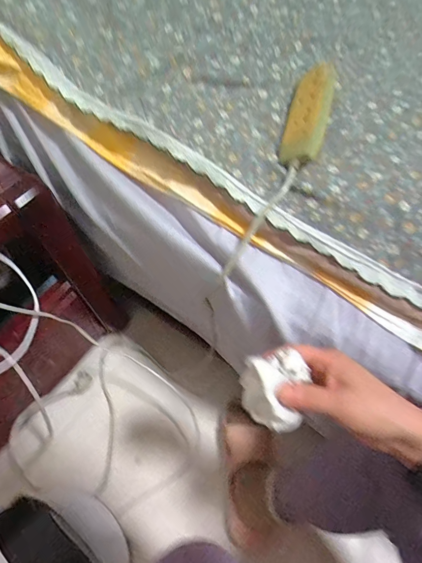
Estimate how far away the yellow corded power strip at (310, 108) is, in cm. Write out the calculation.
Edge pixels: (323, 62), (296, 161)
Real span ≈ 14.3 cm
Apparent span = √((323 − 296)² + (161 − 62)²) = 103 px
Focal length ≈ 330 px
Distance = focal length × real span ÷ apparent span = 330 × 14.3 ÷ 103 = 45.8 cm
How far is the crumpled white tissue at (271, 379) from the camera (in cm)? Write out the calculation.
Edge pixels: (279, 348), (279, 433)
Real span ≈ 8.4 cm
Apparent span = 433 − 348 = 85 px
Distance = focal length × real span ÷ apparent span = 330 × 8.4 ÷ 85 = 32.6 cm
